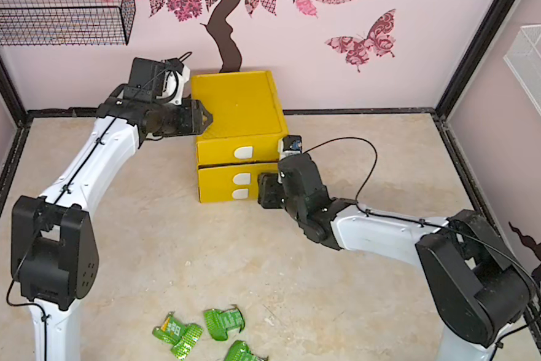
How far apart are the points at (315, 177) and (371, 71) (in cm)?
56.7
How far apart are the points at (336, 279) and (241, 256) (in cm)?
20.4
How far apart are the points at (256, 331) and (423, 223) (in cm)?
43.5
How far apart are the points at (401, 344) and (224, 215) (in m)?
0.436
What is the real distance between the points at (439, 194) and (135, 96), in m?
0.773
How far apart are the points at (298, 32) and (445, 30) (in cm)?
36.8
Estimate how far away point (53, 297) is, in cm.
56.0
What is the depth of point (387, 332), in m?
0.862
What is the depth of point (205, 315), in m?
0.876
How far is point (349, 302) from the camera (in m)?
0.903
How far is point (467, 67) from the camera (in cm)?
113.3
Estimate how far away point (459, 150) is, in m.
1.210
